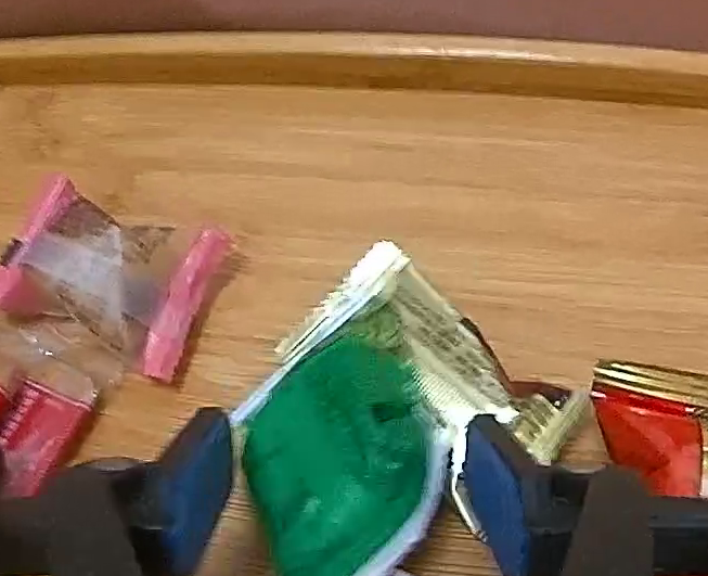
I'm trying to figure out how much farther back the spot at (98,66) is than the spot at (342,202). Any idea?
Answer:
about 4.8 cm
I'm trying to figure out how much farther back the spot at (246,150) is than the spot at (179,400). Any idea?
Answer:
about 5.6 cm
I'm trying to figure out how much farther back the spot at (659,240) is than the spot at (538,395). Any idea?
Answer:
about 3.3 cm
